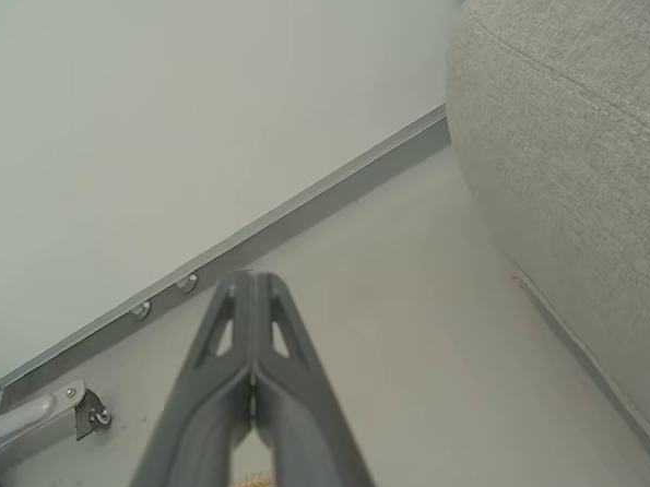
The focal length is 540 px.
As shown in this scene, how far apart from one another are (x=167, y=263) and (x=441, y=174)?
0.42 m

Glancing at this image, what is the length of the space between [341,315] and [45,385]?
0.58 m

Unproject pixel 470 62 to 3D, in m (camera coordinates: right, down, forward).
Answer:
(0.095, -0.120, 0.376)

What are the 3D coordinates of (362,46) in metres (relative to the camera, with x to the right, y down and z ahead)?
(0.043, -0.239, 0.664)

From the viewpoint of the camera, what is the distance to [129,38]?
0.58m

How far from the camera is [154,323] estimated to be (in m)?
0.87

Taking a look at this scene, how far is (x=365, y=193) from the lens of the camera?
0.83m

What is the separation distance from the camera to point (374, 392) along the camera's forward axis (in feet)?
2.00

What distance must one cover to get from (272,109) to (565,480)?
0.50 metres

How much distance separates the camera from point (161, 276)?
80.1cm

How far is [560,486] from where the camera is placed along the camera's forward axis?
0.48 metres

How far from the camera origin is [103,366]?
2.842ft

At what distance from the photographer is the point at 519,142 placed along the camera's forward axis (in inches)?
13.06

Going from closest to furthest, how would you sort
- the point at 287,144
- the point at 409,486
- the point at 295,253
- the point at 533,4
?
the point at 533,4 < the point at 409,486 < the point at 287,144 < the point at 295,253

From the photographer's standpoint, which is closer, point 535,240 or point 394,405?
point 535,240

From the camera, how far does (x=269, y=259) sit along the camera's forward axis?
83.5 cm

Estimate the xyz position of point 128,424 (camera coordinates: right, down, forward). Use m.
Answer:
(-0.288, 0.269, 0.754)

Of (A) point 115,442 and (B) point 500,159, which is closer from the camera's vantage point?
(B) point 500,159

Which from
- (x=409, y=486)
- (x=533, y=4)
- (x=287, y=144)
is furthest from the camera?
(x=287, y=144)

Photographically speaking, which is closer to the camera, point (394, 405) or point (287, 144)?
point (394, 405)

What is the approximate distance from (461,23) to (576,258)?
0.19m

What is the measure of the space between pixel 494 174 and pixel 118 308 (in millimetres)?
638

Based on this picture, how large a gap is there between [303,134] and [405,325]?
27.8cm
